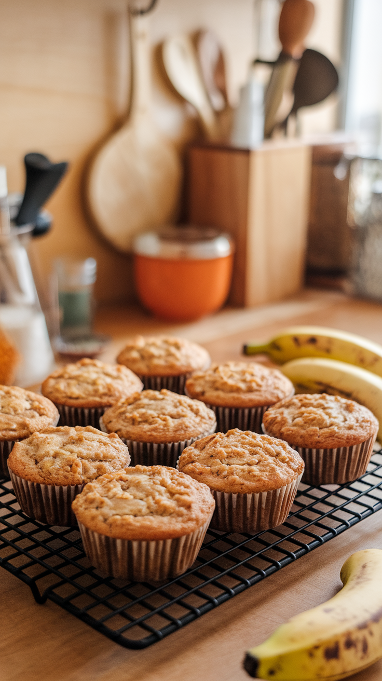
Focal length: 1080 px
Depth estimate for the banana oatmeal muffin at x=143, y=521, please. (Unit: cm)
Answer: ~58.1 cm
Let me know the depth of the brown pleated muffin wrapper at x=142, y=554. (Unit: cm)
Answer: ~58.0 cm
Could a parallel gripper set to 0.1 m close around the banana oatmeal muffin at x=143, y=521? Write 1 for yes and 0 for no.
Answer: 1
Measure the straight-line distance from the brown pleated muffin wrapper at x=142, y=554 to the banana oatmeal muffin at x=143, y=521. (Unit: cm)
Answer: ~1.7 cm
